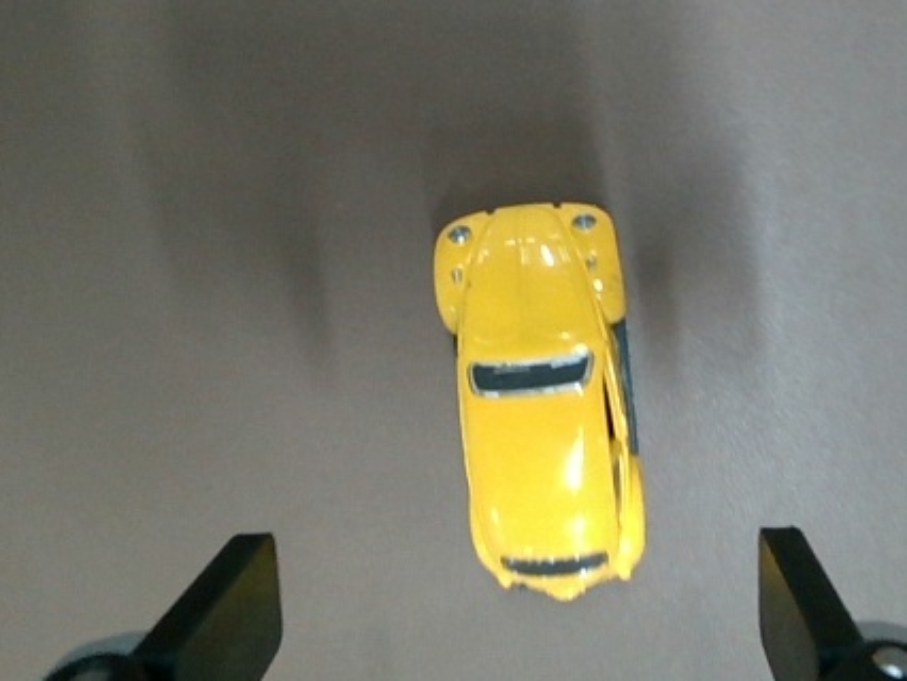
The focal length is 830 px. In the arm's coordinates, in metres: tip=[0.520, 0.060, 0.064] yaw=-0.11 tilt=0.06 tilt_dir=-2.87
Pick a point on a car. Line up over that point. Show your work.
Car: at (539, 405)
Where the gripper would land: (528, 510)
Gap right in the image ≈ 0.003 m
Gap up in the image ≈ 0.025 m
Image right, in the arm's axes = (cos(yaw), sin(yaw)) = (cos(-0.11), sin(-0.11)) = (0.994, -0.110)
Image up, in the arm's axes = (-sin(yaw), cos(yaw)) = (0.110, 0.994)
Move = gap right · image right + gap up · image up = 0.003 · (0.994, -0.110) + 0.025 · (0.110, 0.994) = (0.006, 0.025) m
New position = tip + move = (0.520, 0.060) + (0.006, 0.025) = (0.526, 0.085) m
Length of the move = √(0.006² + 0.025²) = 0.026 m
Already lined up (within 0.02 m)? 0.026 ≥ 0.02, so no
